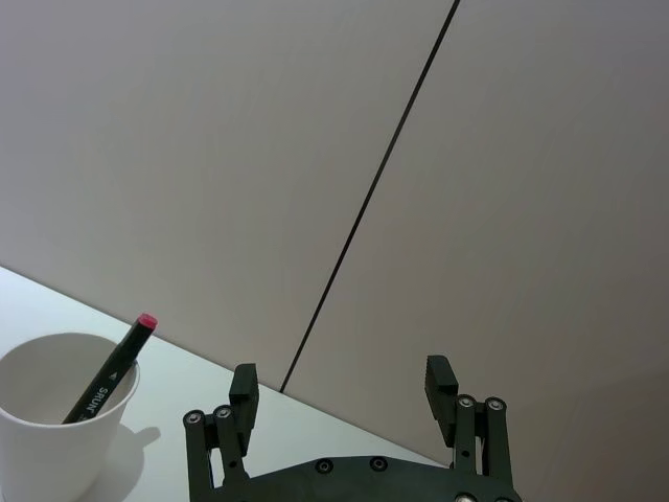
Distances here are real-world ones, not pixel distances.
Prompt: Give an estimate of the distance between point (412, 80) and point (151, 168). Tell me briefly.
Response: It comes to 26.9 centimeters.

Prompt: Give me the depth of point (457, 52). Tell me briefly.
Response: It's roughly 33.0 centimeters from the lens.

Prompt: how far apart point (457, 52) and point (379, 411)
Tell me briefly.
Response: Estimated: 37.7 centimeters.

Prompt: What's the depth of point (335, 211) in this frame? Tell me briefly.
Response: Close to 39.9 centimeters.

